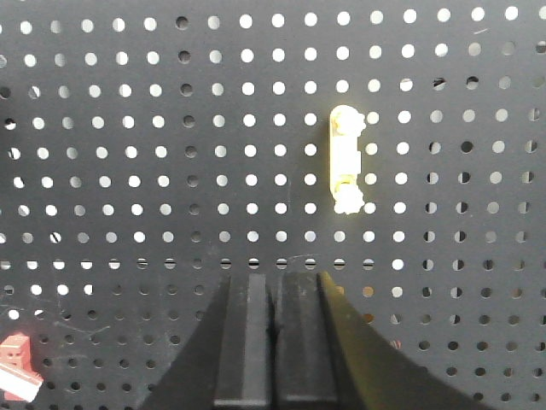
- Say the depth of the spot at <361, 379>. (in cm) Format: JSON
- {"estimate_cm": 6.6}
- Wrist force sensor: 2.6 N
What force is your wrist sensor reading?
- 2.6 N
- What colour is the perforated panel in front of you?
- The perforated panel is dark grey, close to black.
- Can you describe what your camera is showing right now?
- I'm facing a dark panel covered in rows of round holes, with a pale yellow object attached towards the upper right. A red and white object is partly visible at the lower left edge. Dark gripper fingers reach up from the bottom of the view.
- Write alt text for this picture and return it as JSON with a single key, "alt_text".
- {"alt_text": "A robot gripper facing a dark perforated panel with a pale yellow object mounted on it and a red and white object at the lower left."}
